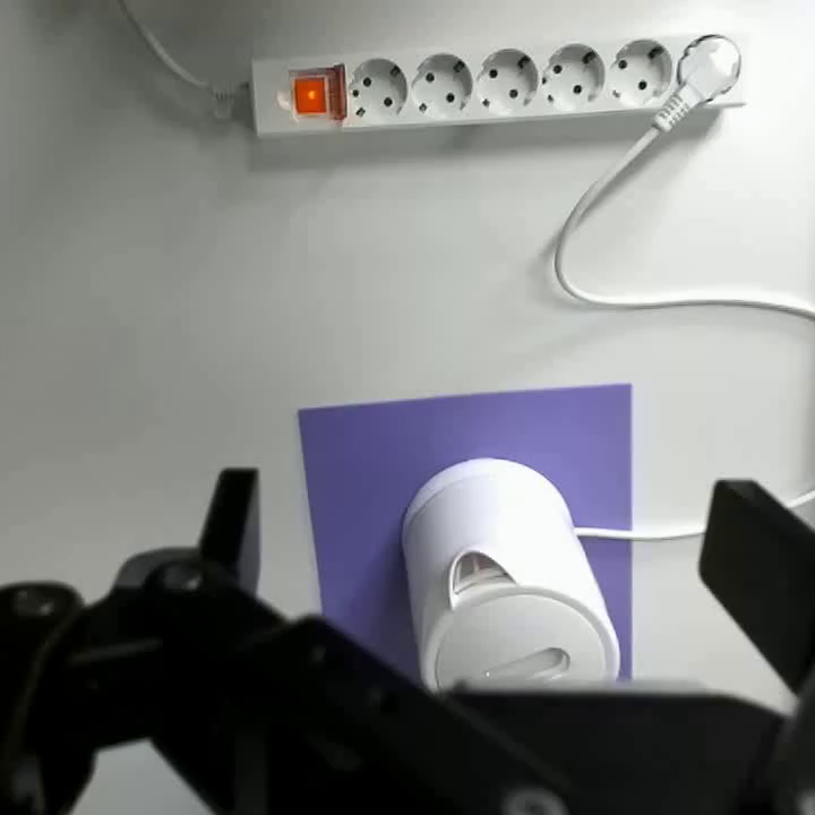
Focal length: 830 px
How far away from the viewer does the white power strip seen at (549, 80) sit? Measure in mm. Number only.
550

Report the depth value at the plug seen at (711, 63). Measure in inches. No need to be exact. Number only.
21

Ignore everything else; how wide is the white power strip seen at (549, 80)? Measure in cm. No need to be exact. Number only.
5

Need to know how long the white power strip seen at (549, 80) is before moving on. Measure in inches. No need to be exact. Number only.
11

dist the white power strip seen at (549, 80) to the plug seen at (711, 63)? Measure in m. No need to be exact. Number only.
0.10

